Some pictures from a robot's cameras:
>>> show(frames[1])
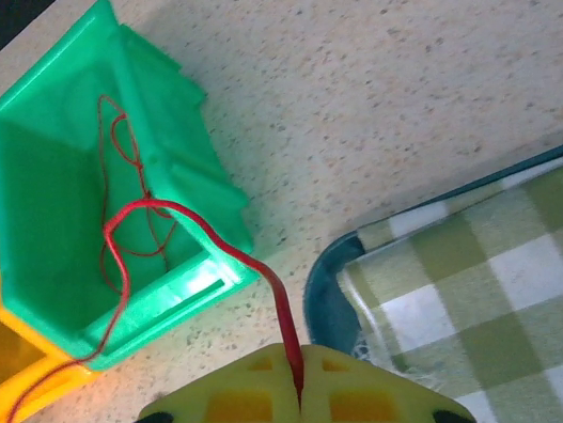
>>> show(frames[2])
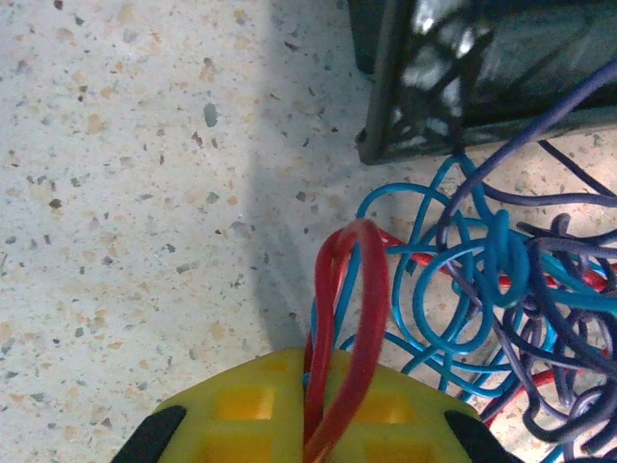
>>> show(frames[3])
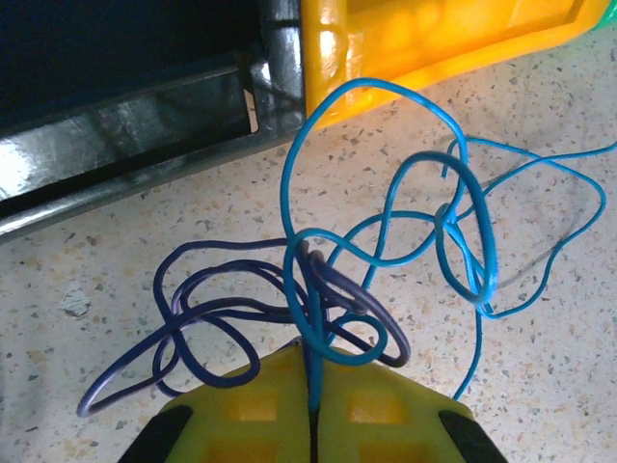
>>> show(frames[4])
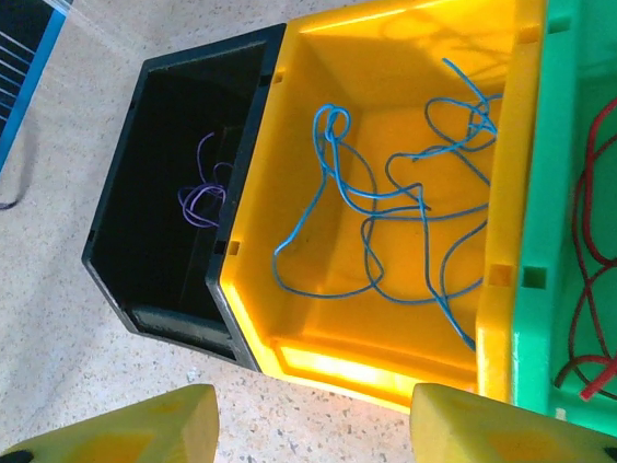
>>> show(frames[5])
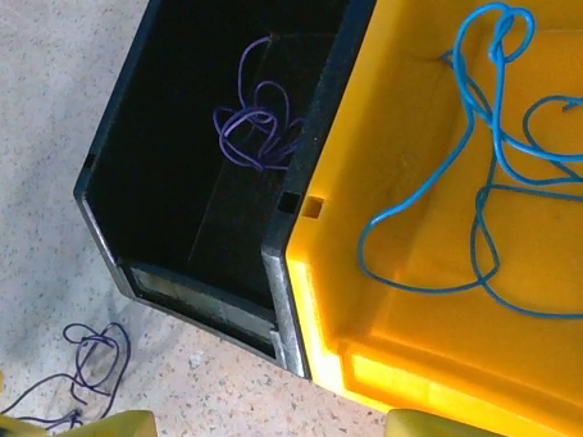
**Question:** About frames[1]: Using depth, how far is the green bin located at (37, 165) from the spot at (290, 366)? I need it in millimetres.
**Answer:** The distance separating the green bin located at (37, 165) and the spot at (290, 366) is roughly 269 millimetres.

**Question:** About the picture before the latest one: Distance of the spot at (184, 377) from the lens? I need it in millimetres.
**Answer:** From where the picture was taken, the spot at (184, 377) is about 294 millimetres away.

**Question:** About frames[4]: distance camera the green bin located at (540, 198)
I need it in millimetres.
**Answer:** The depth of the green bin located at (540, 198) is 134 millimetres.

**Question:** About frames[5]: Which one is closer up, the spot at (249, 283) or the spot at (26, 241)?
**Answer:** Of the spot at (249, 283) and the spot at (26, 241), the one in front from the camera's view is the spot at (249, 283).

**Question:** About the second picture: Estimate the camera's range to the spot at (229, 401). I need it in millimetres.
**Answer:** The z-distance from the camera to the spot at (229, 401) is 70 millimetres.

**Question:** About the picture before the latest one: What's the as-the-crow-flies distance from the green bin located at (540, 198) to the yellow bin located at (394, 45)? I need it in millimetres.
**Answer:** In the real scene, the green bin located at (540, 198) and the yellow bin located at (394, 45) are separated by 114 millimetres, point to point.

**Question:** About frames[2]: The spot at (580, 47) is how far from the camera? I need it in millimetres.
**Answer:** The spot at (580, 47) has a depth from the camera of 61 millimetres.

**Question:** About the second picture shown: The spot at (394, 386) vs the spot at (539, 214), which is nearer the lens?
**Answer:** Of the spot at (394, 386) and the spot at (539, 214), the shallower in depth is the spot at (394, 386).

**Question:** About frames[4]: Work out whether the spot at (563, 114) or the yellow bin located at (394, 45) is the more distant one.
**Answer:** From the camera's viewpoint, the farther of the spot at (563, 114) and the yellow bin located at (394, 45) is the yellow bin located at (394, 45).

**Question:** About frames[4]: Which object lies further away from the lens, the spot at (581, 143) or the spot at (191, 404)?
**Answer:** Between the spot at (581, 143) and the spot at (191, 404), the one lying at greater depth is the spot at (581, 143).

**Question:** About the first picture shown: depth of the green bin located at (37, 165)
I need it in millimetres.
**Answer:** Relative to the camera, the green bin located at (37, 165) sits at a depth of 283 millimetres.

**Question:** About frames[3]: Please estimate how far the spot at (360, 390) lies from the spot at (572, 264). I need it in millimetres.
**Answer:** The distance separating the spot at (360, 390) and the spot at (572, 264) is roughly 147 millimetres.

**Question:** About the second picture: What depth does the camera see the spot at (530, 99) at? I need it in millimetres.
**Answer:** The distance from the camera to the spot at (530, 99) is 67 millimetres.

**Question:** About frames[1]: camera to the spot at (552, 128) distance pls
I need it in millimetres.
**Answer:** The camera sees the spot at (552, 128) at a depth of 183 millimetres.

